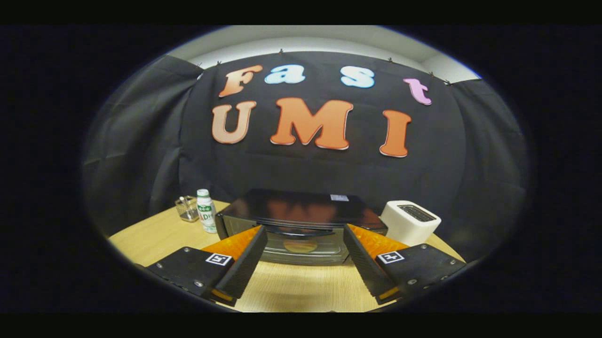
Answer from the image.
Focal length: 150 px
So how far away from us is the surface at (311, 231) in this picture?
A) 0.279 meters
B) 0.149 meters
A
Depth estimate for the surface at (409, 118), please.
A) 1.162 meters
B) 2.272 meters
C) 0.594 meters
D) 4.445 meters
C
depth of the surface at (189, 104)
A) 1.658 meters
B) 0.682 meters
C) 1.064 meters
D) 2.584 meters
B
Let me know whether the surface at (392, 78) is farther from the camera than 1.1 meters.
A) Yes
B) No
B
